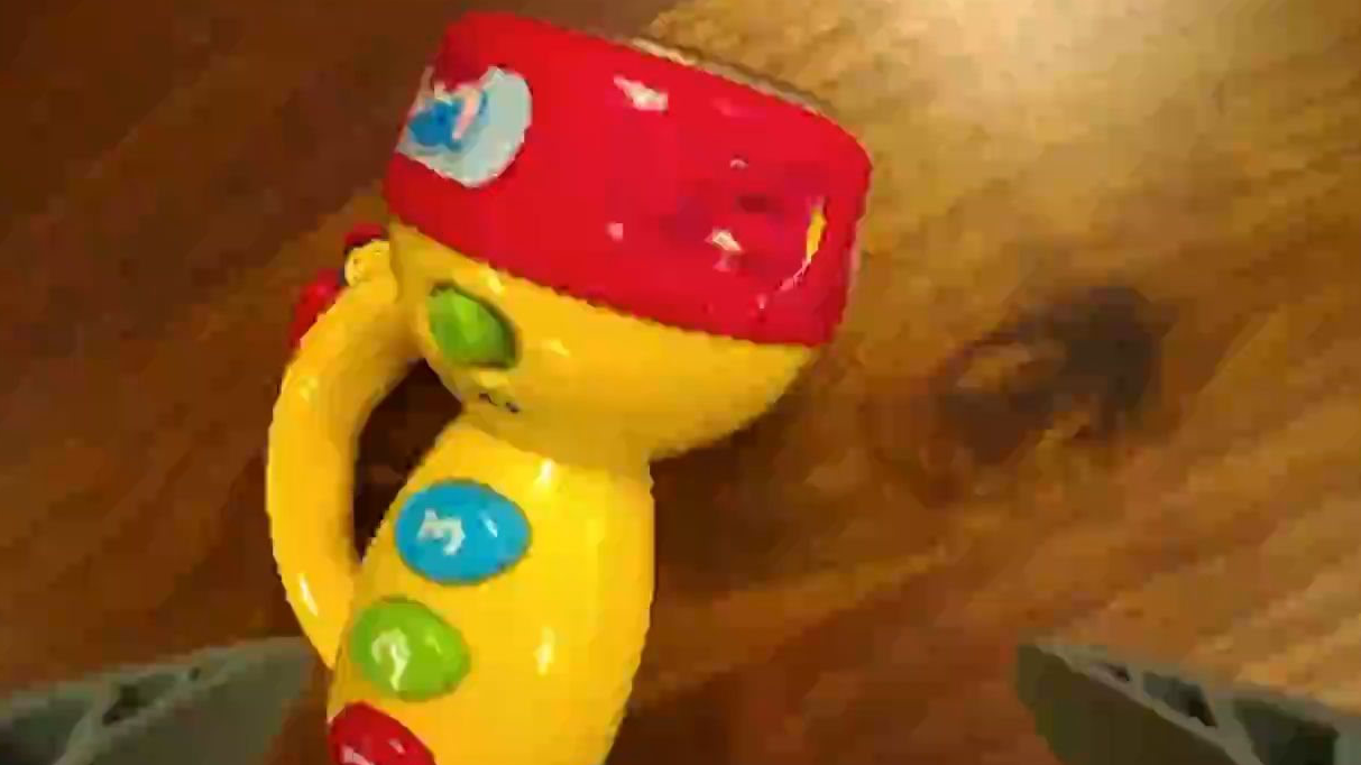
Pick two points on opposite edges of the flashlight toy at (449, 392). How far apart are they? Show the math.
Real size ~ 7.6 cm
Opposite edges: (299, 315), (654, 499)
Apparent size = sqrt((654 - 299)**2 + (499 - 315)**2) = 400 px
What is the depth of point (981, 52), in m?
0.21
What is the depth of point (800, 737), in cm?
22.4
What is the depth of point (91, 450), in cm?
24.2
